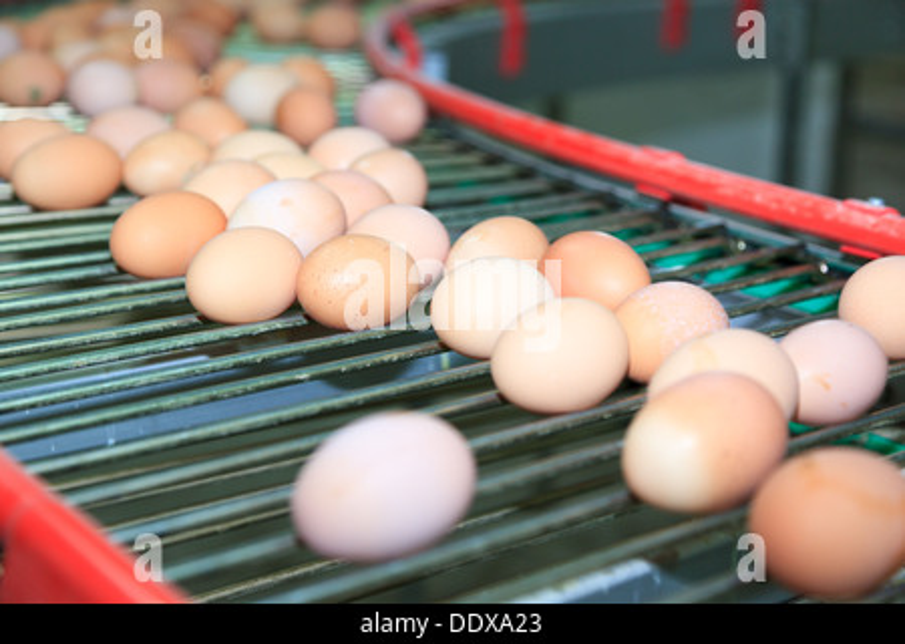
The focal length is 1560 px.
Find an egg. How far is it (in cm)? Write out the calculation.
Location: (385, 488)
Opposite edges: (294, 524), (471, 451)
Size in pixels = √((471 - 294)² + (524 - 451)²) = 191 px
True size ≈ 5.5 cm
Depth = focal length · true size / size in pixels = 1560 · 5.5 / 191 = 44.9 cm
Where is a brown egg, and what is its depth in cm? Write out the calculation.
Location: (704, 443)
Opposite edges: (626, 479), (781, 409)
Size in pixels = √((781 - 626)² + (479 - 409)²) = 170 px
True size ≈ 5.1 cm
Depth = focal length · true size / size in pixels = 1560 · 5.1 / 170 = 46.8 cm
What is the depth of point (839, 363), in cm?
51.9
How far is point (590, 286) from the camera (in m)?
0.59
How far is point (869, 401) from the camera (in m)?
0.52
